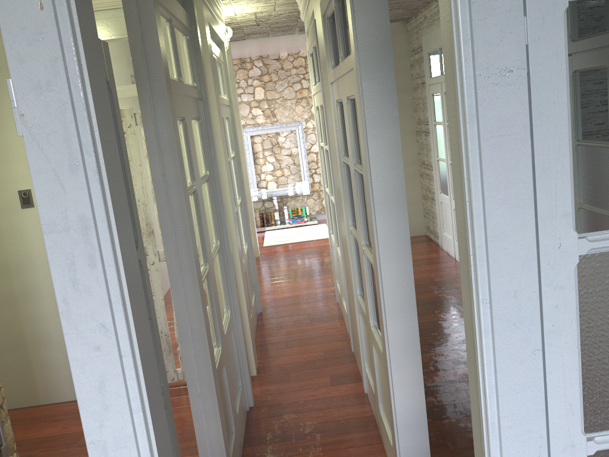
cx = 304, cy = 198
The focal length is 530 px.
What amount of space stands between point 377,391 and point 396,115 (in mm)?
1634

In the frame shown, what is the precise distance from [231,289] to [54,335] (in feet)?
5.00

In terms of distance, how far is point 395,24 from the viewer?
7.14 meters

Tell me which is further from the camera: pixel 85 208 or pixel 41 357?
pixel 41 357

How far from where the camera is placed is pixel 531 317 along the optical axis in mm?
1029

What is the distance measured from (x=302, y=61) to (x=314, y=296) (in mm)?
4909

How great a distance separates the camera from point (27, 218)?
3.78 m

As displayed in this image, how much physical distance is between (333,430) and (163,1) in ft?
8.49

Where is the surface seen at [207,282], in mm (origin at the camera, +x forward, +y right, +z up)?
(2792, -512, -445)

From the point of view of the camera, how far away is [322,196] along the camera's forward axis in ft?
31.2

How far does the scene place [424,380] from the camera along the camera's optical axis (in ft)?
12.0

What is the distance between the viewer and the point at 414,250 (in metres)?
6.86

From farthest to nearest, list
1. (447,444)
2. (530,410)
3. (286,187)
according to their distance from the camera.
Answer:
(286,187)
(447,444)
(530,410)

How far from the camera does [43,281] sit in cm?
385

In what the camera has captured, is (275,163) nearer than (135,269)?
No

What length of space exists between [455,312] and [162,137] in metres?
3.51

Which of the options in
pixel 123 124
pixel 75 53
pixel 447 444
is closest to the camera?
pixel 75 53

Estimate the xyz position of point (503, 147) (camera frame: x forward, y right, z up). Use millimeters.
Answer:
(974, 368, 95)

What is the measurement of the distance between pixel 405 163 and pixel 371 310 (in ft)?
15.8

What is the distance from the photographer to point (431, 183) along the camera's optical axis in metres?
6.94

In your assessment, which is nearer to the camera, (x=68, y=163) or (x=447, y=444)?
(x=68, y=163)

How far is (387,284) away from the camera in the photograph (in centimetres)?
226

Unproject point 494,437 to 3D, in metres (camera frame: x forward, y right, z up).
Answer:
(1.08, 0.39, -0.49)
